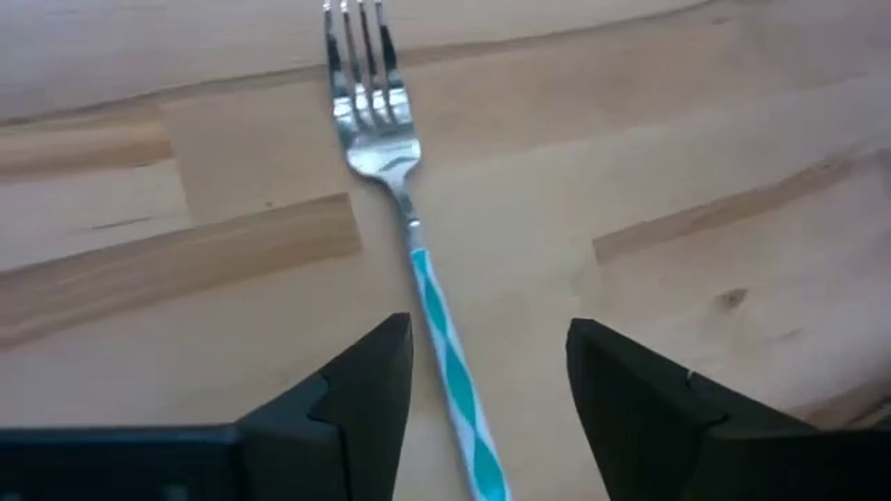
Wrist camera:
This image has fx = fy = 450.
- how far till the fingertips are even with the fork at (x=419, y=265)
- Around 6.3 centimetres to go.
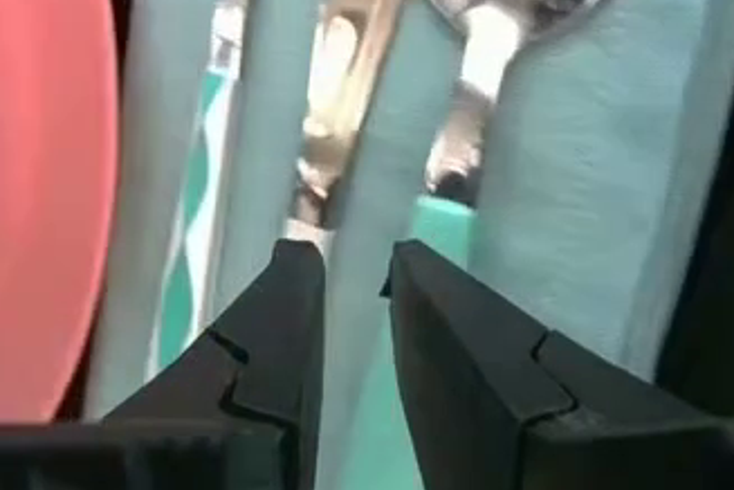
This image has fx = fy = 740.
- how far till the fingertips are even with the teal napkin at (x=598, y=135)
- Around 1.2 centimetres to go.
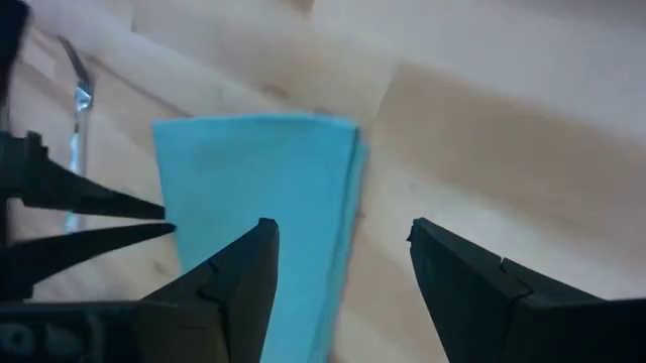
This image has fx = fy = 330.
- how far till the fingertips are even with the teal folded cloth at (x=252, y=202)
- Around 8.3 centimetres to go.
